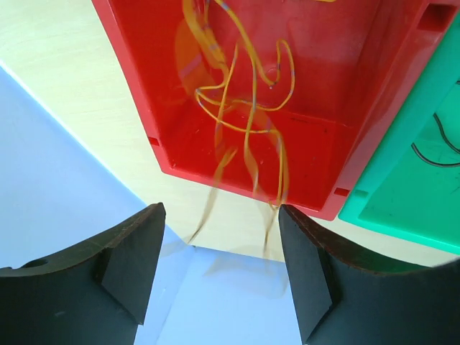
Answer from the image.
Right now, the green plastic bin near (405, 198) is 0.108 m from the gripper tips.
